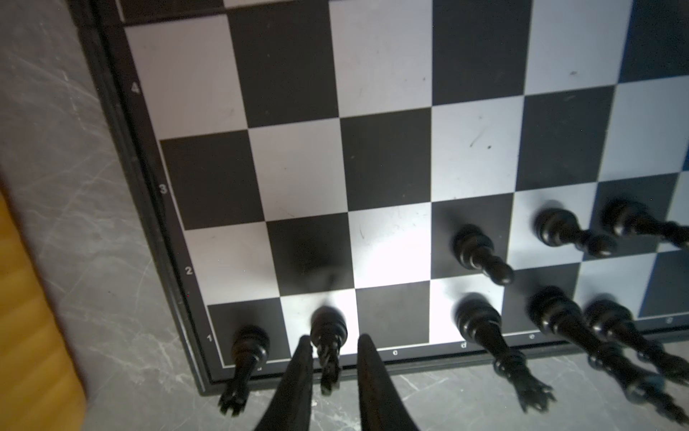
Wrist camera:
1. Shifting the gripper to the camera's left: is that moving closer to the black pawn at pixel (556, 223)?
no
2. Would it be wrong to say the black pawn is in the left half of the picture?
yes
